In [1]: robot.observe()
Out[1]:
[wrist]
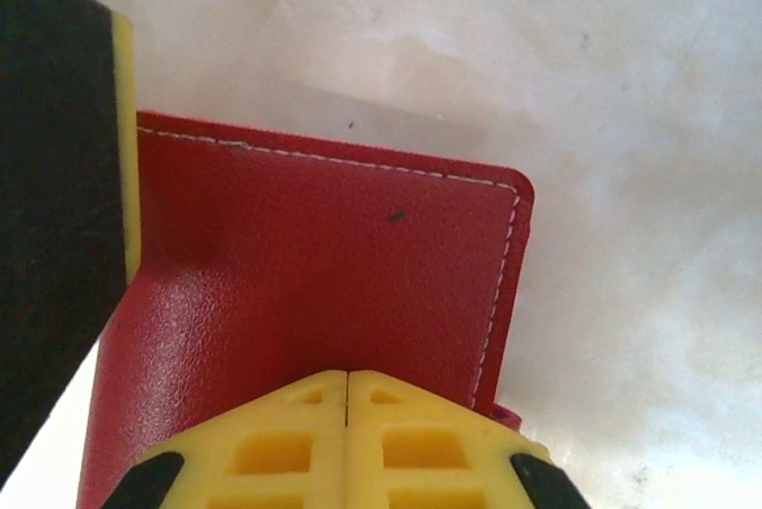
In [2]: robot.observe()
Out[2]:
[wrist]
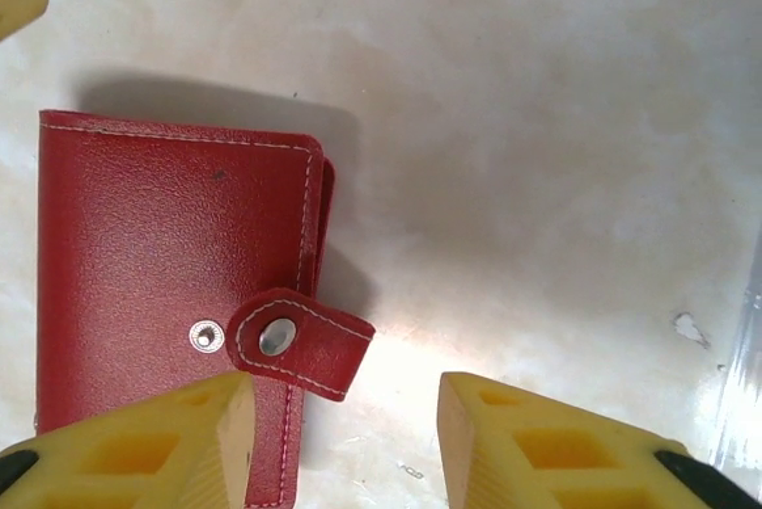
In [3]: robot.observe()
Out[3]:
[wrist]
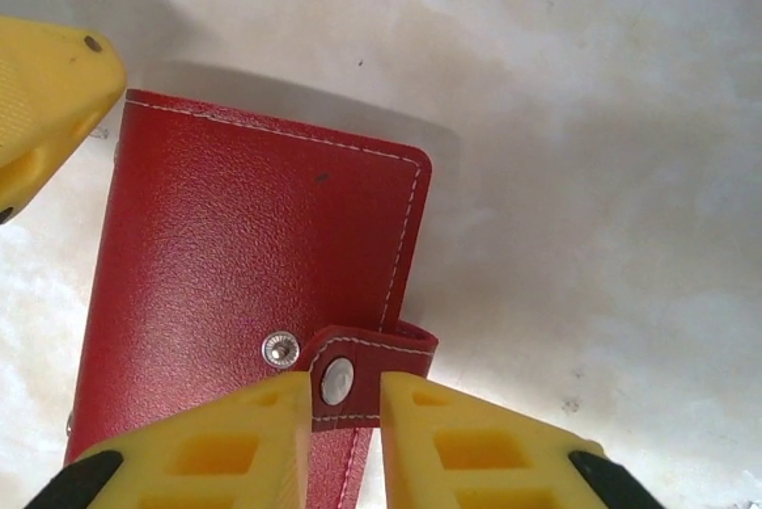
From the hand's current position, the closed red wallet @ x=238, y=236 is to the left.
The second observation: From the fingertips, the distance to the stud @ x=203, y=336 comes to 51 millimeters.
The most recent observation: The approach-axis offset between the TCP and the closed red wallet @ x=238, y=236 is 32 millimeters.
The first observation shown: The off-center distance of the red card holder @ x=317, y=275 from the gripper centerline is 5 millimeters to the left.
